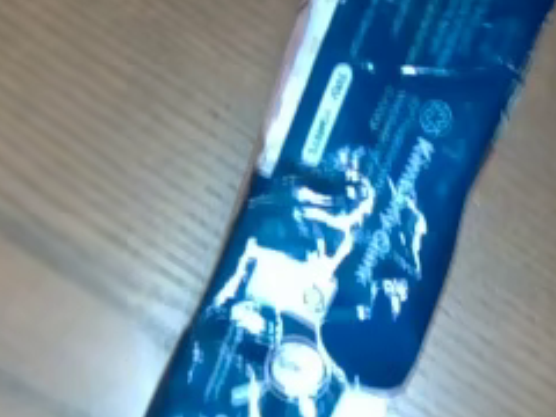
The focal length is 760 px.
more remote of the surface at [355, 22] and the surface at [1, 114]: The surface at [1, 114]
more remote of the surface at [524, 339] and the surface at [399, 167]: The surface at [524, 339]
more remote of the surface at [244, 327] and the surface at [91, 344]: The surface at [91, 344]
